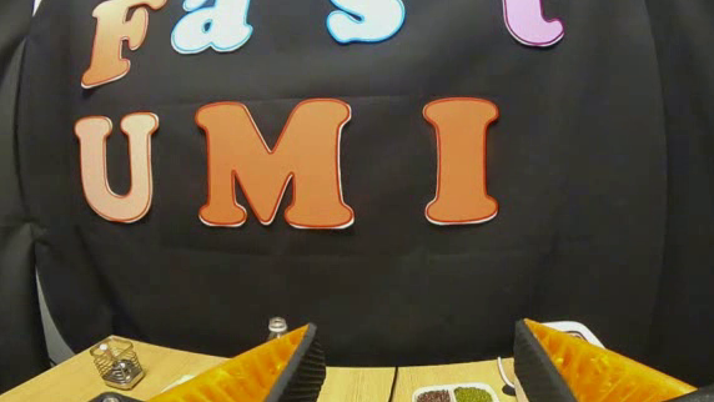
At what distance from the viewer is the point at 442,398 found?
0.658 meters

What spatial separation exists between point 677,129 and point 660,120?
5.3cm

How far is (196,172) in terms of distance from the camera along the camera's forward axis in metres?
0.894

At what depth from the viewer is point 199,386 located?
10.1 centimetres

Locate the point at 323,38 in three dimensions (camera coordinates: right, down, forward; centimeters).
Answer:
(-8.5, -41.7, 83.7)

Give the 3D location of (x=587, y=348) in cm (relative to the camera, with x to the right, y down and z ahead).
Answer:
(7.4, 6.0, 10.9)

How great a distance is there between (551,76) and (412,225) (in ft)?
1.694

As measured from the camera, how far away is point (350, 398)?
71.2 cm

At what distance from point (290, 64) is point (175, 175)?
41.0 cm

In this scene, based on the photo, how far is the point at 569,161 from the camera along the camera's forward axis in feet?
2.736

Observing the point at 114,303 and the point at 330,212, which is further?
the point at 114,303

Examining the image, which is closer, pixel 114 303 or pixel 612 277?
pixel 612 277

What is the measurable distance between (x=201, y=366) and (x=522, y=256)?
32.26 inches

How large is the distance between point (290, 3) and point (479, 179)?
65.6cm

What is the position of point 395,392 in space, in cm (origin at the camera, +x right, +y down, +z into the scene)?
(6.2, 44.3, 71.8)

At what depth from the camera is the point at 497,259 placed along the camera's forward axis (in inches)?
34.62

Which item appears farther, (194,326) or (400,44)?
(194,326)

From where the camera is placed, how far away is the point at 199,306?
94.9 cm

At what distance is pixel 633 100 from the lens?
2.611 ft

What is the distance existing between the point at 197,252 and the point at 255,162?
0.298 meters

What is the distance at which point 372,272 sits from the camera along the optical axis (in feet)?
2.965
